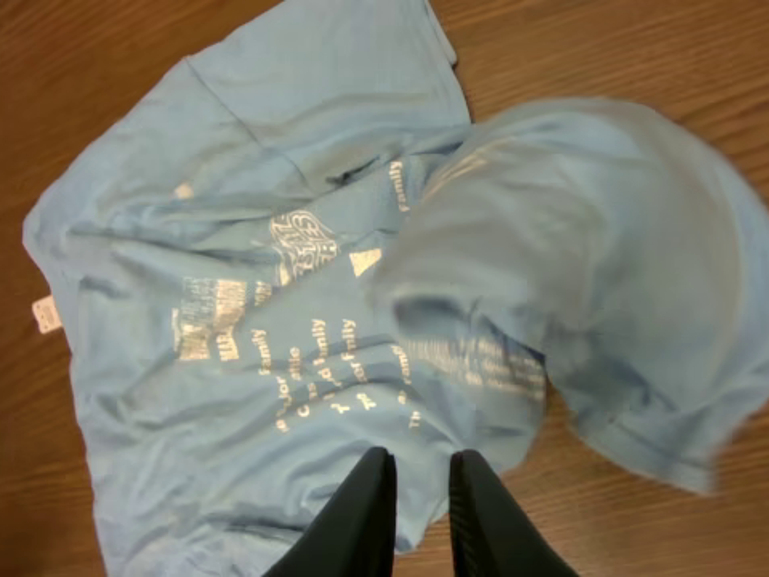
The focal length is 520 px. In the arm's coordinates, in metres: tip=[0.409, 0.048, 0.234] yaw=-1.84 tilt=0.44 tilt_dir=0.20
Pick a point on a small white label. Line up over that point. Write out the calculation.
Small white label: pixel (45, 311)
Going straight down, the gripper lands at: (498, 332)
Gap right in the image ≈ -0.366 m
Gap up in the image ≈ 0.001 m
Image right, in the arm's axes = (cos(yaw), sin(yaw)) = (cos(-1.84), sin(-1.84)) = (-0.266, -0.964)
Image up, in the arm's axes = (-sin(yaw), cos(yaw)) = (0.964, -0.266)
Move = gap right * image right + gap up * image up = -0.366 * (-0.266, -0.964) + 0.001 * (0.964, -0.266) = (0.098, 0.353) m
Target = tip + move = (0.409, 0.048) + (0.098, 0.353) = (0.507, 0.401) m
Length of the move = sqrt(0.098^2 + 0.353^2) = 0.366 m
Lined up already (within 0.02 m)? 0.366 >= 0.02, so no
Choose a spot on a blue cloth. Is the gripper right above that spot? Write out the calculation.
Blue cloth: pixel (217, 247)
Going straight down, the gripper lands at: (498, 332)
Gap right in the image ≈ -0.206 m
Gap up in the image ≈ 0.052 m
Image right, in the arm's axes = (cos(yaw), sin(yaw)) = (cos(-1.84), sin(-1.84)) = (-0.266, -0.964)
Image up, in the arm's axes = (-sin(yaw), cos(yaw)) = (0.964, -0.266)
Move = gap right * image right + gap up * image up = -0.206 * (-0.266, -0.964) + 0.052 * (0.964, -0.266) = (0.105, 0.185) m
Target = tip + move = (0.409, 0.048) + (0.105, 0.185) = (0.514, 0.233) m
Length of the move = sqrt(0.105^2 + 0.185^2) = 0.213 m
Lined up (within 0.02 m)? 0.213 >= 0.02, so no
